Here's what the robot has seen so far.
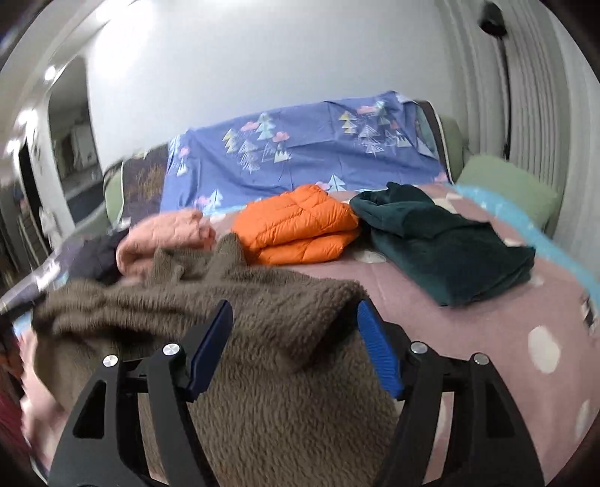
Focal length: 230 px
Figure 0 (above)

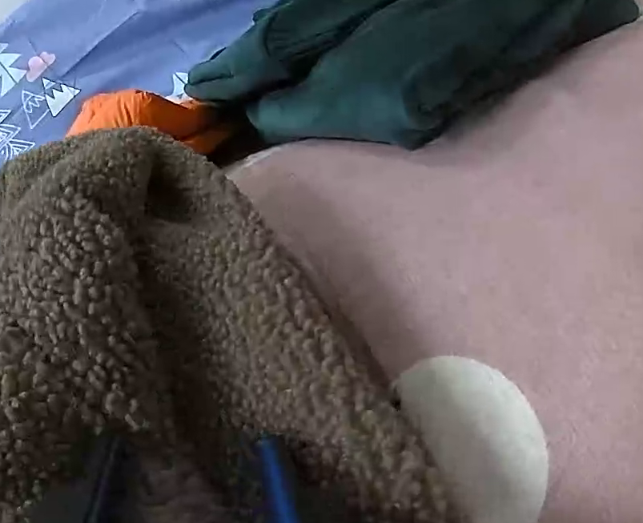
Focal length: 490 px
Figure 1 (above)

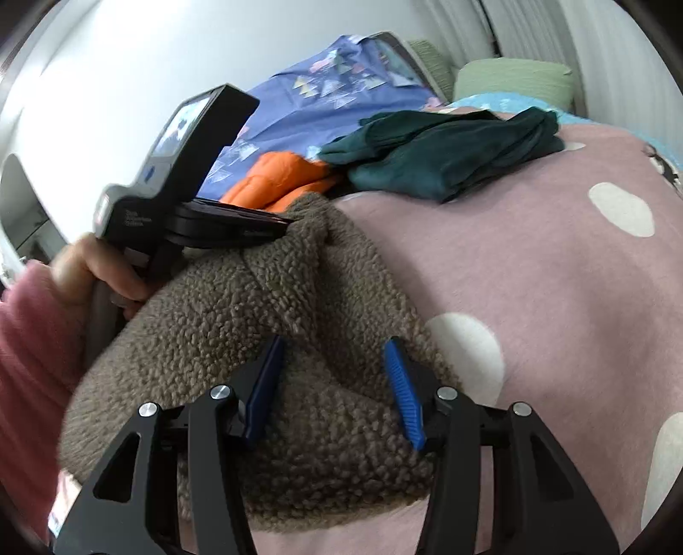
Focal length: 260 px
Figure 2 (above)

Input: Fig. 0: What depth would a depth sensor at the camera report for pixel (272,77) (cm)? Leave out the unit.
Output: 102.3
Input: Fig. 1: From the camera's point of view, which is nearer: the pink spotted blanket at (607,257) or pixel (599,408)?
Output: pixel (599,408)
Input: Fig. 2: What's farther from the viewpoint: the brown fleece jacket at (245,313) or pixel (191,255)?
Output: pixel (191,255)
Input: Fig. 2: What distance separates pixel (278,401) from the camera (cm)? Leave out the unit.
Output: 8.8
